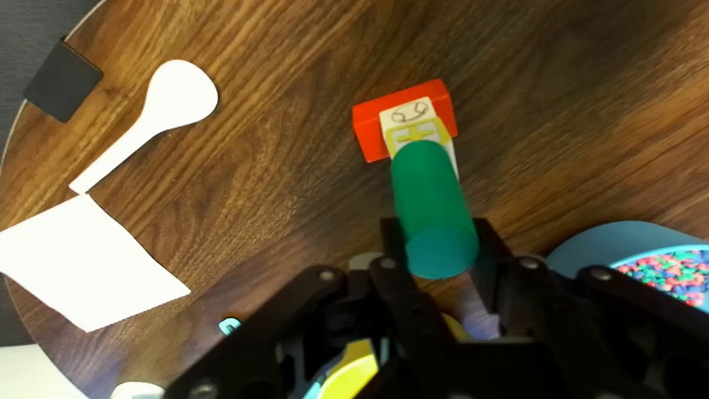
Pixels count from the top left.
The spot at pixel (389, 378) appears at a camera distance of 0.085 m.
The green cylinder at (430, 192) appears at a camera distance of 0.162 m.
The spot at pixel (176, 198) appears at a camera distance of 0.316 m.
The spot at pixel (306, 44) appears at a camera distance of 0.251 m.
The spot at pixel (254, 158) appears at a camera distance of 0.297 m.
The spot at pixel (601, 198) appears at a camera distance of 0.328 m.
